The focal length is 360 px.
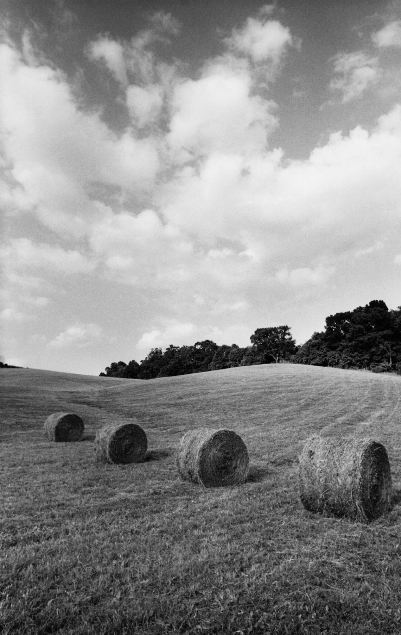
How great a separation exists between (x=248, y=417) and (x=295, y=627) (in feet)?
69.9

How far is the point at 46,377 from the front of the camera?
57.4m

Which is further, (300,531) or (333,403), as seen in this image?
(333,403)

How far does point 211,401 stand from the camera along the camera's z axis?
110ft

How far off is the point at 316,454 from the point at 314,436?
99 centimetres

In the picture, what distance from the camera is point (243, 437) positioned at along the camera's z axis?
18.3 meters

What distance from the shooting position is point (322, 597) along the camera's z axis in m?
5.04

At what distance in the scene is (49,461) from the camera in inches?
533

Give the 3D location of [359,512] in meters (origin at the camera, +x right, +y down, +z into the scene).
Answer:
(3.45, 4.22, 7.71)

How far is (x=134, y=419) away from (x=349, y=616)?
907 inches

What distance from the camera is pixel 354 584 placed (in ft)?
17.3

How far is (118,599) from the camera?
486cm

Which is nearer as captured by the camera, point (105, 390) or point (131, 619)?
point (131, 619)

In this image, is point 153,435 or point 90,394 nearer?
point 153,435

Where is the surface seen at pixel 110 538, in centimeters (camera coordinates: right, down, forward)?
(-168, 414, 668)

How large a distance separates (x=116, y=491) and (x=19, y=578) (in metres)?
4.56

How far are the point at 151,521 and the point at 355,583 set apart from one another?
4.02 metres

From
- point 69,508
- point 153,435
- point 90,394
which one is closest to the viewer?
point 69,508

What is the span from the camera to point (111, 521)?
24.7ft

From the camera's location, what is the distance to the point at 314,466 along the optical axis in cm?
851

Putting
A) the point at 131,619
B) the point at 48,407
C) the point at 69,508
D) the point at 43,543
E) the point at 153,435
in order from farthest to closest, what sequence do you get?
the point at 48,407, the point at 153,435, the point at 69,508, the point at 43,543, the point at 131,619

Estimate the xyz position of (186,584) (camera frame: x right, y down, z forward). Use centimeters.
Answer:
(-20, 392, 524)

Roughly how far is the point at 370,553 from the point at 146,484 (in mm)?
6316
